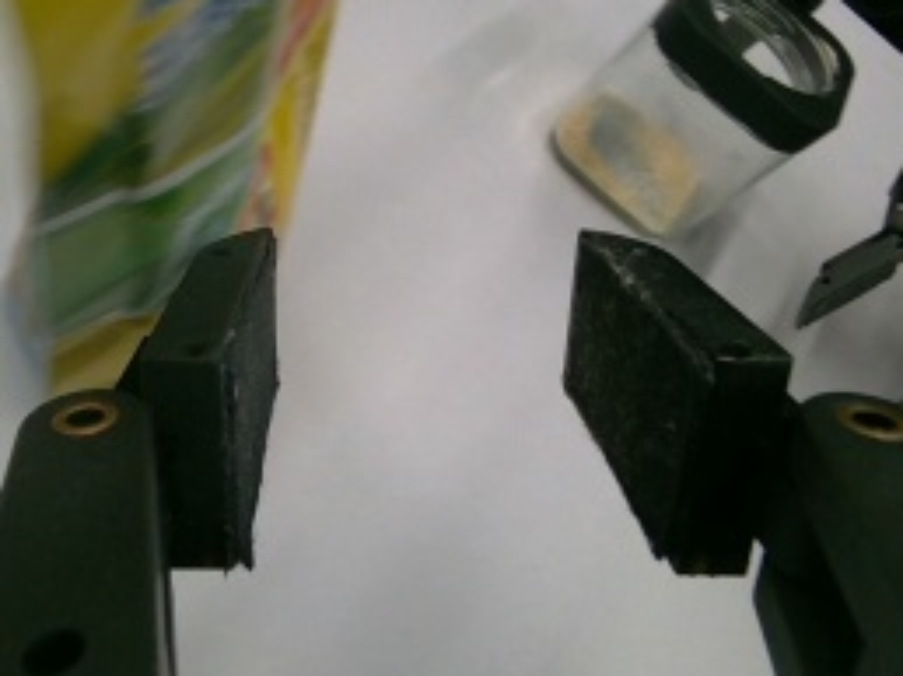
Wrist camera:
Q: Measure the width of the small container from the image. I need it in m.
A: 0.069 metres
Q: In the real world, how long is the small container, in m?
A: 0.103 metres
